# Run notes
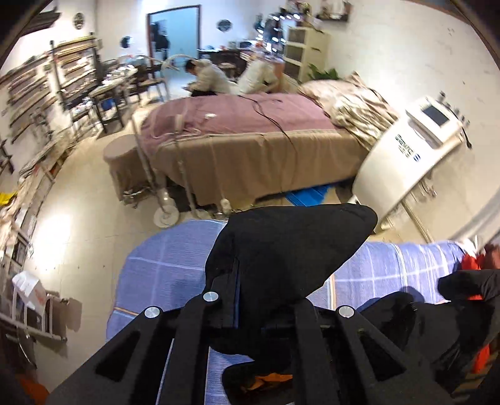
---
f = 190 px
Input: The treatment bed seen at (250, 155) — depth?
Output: 99 centimetres
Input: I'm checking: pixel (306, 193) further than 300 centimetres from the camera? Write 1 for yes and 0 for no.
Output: 0
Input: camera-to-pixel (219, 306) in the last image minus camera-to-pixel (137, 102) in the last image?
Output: -281 centimetres
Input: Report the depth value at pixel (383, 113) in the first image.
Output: 92 centimetres
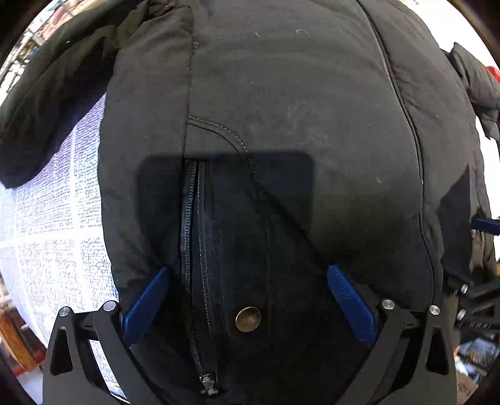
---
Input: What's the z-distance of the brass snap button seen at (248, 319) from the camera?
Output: 11 centimetres
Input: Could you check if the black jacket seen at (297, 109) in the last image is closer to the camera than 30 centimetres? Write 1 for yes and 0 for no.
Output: 1
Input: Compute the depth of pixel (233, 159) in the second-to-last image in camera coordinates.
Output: 99 centimetres
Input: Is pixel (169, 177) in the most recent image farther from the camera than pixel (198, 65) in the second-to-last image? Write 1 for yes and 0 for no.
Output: 0
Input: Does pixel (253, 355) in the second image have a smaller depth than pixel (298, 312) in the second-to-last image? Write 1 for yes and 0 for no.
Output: 0
